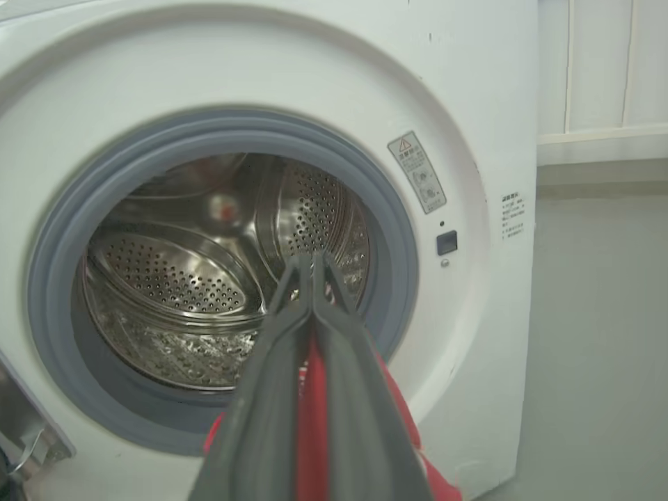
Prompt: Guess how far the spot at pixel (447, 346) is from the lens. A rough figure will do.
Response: about 40cm

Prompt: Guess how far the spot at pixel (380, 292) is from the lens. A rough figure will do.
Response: about 38cm

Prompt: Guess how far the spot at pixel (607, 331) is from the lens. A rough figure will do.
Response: about 80cm

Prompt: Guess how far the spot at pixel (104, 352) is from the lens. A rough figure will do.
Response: about 32cm

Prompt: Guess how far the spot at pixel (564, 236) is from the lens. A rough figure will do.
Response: about 118cm

